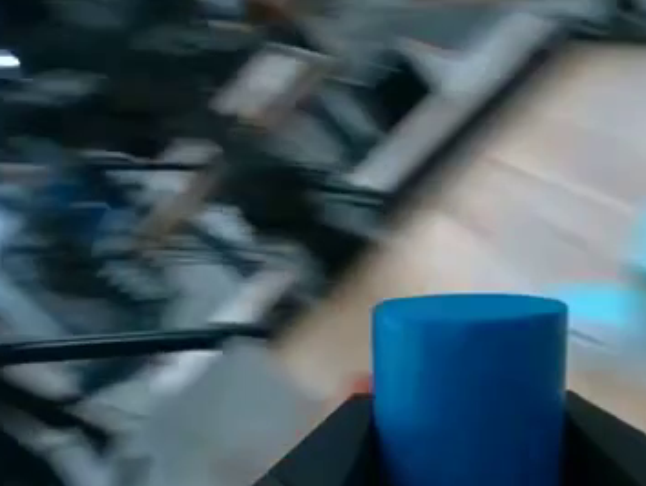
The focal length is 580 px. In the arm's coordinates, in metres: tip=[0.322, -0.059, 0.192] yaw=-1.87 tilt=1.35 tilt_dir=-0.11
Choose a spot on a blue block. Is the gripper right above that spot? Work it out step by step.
Blue block: at (468, 348)
Where the gripper would land: below the image
Offset right in the image ≈ 0.017 m
Offset up in the image ≈ -0.017 m, ignoring height (the point only appears above the landing spot because of the viewpoint)
Image right, in the arm's axes = (cos(yaw), sin(yaw)) = (cos(-1.87), sin(-1.87)) = (-0.295, -0.956)
Image up, in the arm's axes = (-sin(yaw), cos(yaw)) = (0.956, -0.295)
Move = offset right × image right + offset up × image up = 0.017 × (-0.295, -0.956) + (-0.017) × (0.956, -0.295) = (-0.021, -0.011) m
New position = tip + move = (0.322, -0.059) + (-0.021, -0.011) = (0.301, -0.070) m
Distance to move = √((-0.021)² + (-0.011)²) = 0.024 m
Lined up (within 0.02 m)? 0.024 ≥ 0.02, so no
